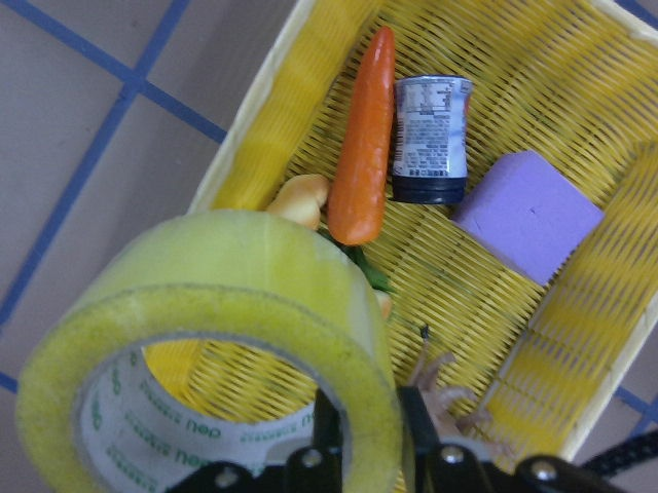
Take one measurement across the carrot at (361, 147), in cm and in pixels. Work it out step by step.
Physical size: about 13.0 cm
Opposite edges: (352, 245), (372, 39)
Apparent size = sqrt((372 - 352)^2 + (245 - 39)^2) = 207 px
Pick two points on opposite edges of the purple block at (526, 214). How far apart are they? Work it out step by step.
Physical size: about 7.2 cm
Opposite edges: (484, 177), (570, 252)
Apparent size = sqrt((570 - 484)^2 + (252 - 177)^2) = 114 px
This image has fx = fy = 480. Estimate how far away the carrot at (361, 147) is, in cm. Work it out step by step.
Distance = focal length * physical size / apparent size = 480 * 13.0 / 207 = 30.1 cm
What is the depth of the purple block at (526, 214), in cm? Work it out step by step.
Distance = focal length * physical size / apparent size = 480 * 7.2 / 114 = 30.3 cm
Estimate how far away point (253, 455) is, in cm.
18.1
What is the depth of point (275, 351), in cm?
12.5
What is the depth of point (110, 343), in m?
0.123
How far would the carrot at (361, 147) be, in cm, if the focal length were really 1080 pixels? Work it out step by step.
Distance = focal length * physical size / apparent size = 1080 * 13.0 / 207 = 67.8 cm
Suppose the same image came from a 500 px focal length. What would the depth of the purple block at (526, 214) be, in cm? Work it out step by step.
Distance = focal length * physical size / apparent size = 500 * 7.2 / 114 = 31.6 cm
